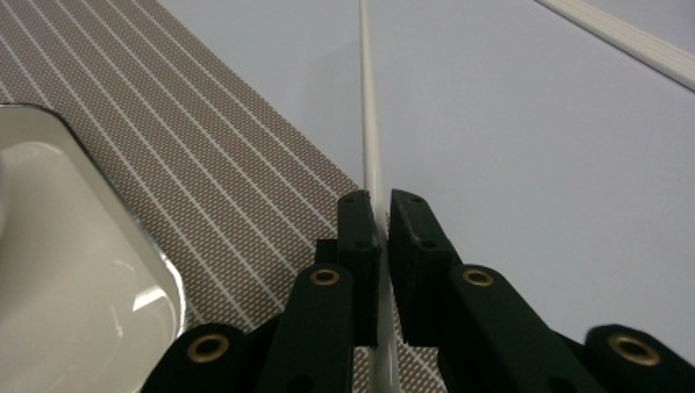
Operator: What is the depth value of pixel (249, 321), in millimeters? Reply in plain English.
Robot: The depth is 136mm.
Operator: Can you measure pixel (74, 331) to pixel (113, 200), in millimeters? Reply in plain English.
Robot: They're about 51mm apart.
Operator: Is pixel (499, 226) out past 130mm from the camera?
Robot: Yes
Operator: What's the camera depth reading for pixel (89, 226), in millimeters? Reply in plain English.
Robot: About 149mm from the camera.
